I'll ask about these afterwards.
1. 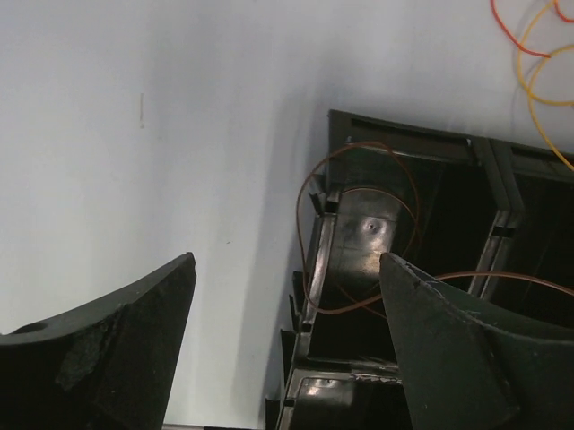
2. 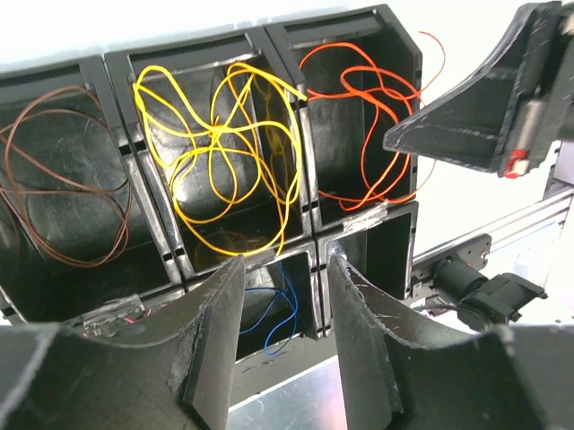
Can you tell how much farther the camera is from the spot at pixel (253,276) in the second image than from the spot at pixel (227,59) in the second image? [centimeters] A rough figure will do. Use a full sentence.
From the camera, the spot at pixel (253,276) in the second image is more distant than the spot at pixel (227,59) in the second image by 15 cm.
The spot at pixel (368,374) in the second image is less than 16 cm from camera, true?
yes
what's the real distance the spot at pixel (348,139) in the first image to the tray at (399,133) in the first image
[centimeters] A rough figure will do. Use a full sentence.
In the real scene, the spot at pixel (348,139) in the first image and the tray at (399,133) in the first image are separated by 4 cm, point to point.
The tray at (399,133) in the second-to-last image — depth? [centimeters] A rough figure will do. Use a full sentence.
The depth at the tray at (399,133) in the second-to-last image is 25 cm.
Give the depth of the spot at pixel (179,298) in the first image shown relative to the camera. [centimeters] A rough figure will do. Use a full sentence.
The spot at pixel (179,298) in the first image shown sits 13 cm from the camera.
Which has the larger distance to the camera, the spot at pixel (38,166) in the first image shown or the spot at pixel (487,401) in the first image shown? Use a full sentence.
Measured from the camera, the farther of the spot at pixel (38,166) in the first image shown and the spot at pixel (487,401) in the first image shown is the spot at pixel (38,166) in the first image shown.
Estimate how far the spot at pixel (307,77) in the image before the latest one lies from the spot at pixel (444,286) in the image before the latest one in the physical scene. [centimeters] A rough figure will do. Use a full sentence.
The direct distance between the spot at pixel (444,286) in the image before the latest one and the spot at pixel (307,77) in the image before the latest one works out to 21 cm.
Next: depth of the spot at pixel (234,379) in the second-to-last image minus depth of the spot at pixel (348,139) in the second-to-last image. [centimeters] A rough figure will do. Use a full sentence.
The front-to-back separation from the spot at pixel (348,139) in the second-to-last image back to the spot at pixel (234,379) in the second-to-last image is 12 cm.
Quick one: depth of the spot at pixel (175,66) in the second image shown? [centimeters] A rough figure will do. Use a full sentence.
The z-distance from the camera to the spot at pixel (175,66) in the second image shown is 25 cm.
